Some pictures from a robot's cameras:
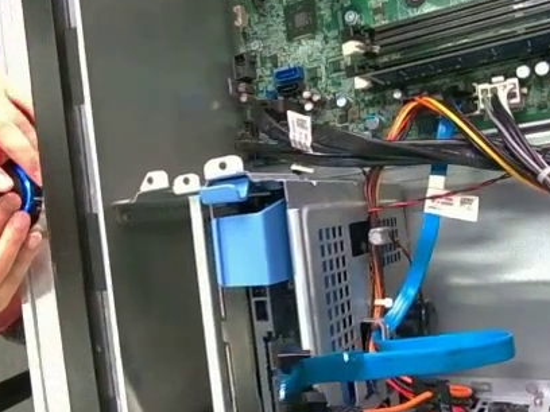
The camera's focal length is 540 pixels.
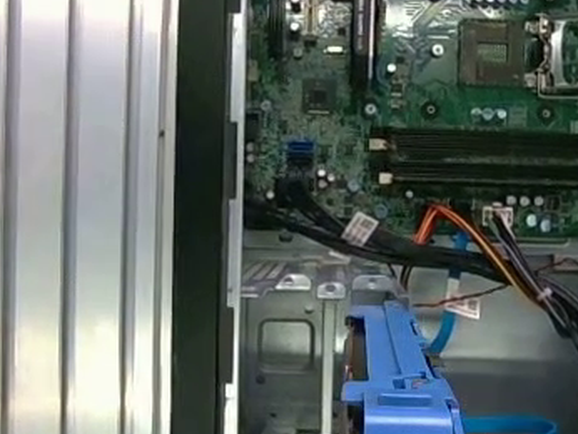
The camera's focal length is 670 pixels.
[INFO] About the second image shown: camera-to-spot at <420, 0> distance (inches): 16.4
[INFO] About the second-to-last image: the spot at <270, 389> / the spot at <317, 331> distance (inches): 1.1
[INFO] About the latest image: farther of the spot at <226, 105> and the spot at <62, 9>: spot at <62, 9>
